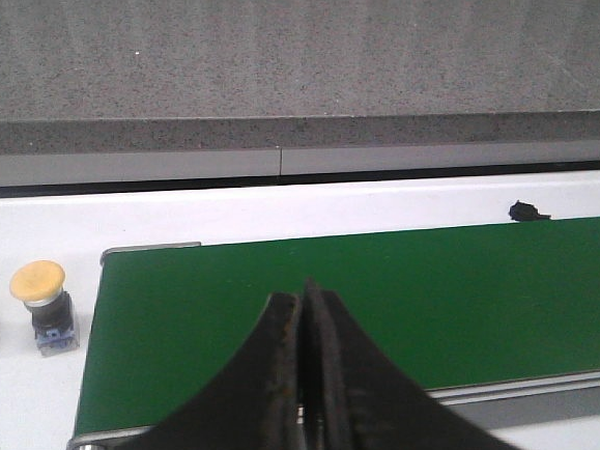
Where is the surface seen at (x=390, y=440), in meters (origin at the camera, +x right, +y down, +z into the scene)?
(0.011, 0.025, 0.061)

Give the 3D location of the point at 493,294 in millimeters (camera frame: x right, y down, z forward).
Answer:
(153, 55, 404)

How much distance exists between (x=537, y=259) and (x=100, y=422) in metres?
0.35

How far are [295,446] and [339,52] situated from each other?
627mm

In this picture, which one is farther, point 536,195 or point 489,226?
point 536,195

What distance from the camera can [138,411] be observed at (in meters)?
0.32

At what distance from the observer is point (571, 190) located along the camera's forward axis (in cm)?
62.2

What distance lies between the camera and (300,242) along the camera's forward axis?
17.16 inches

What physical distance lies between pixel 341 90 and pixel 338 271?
0.25 metres

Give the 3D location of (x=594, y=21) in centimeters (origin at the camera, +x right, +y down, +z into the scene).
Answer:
(44.9, -31.0, 77.0)

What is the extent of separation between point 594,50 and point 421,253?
1.569 ft

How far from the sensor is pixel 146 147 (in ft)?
1.75

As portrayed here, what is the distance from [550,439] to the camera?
0.39m

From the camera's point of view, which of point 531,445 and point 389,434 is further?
point 531,445

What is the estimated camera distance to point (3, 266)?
0.49m

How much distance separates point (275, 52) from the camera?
25.05 inches

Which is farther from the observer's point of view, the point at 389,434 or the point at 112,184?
the point at 112,184

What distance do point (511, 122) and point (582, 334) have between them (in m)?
0.28

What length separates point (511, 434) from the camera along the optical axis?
0.39 m

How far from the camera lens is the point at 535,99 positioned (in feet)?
1.93

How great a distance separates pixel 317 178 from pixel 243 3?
320 mm

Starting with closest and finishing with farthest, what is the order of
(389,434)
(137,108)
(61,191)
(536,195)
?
(389,434) → (137,108) → (61,191) → (536,195)

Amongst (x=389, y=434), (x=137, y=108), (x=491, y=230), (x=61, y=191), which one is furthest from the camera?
(x=61, y=191)
